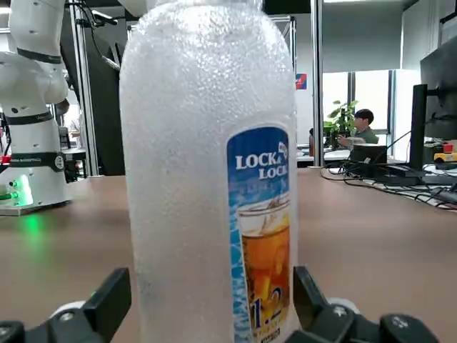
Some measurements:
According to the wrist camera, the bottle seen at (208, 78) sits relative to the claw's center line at ten centimetres up.
